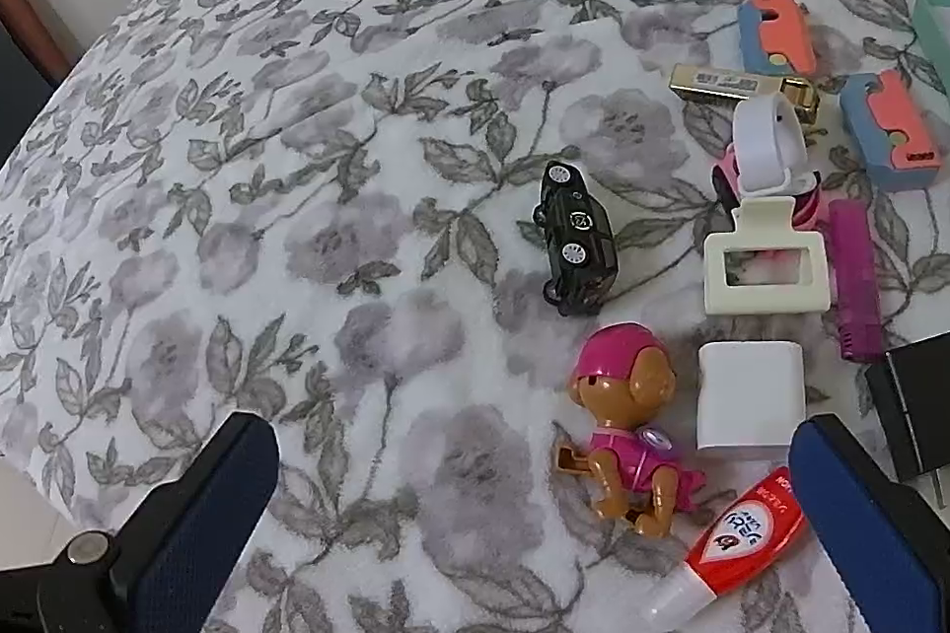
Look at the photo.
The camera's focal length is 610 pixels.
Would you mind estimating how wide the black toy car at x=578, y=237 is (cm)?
Roughly 3.1 centimetres.
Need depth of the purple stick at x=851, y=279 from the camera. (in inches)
Approximately 9.6 inches.
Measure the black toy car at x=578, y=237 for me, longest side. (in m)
0.072 metres.
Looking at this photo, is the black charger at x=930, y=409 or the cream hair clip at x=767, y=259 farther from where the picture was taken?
The cream hair clip, I'd say.
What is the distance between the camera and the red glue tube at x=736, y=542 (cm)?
18.8 centimetres or so.
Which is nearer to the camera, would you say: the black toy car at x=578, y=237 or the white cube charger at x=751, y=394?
The nearer one is the white cube charger.
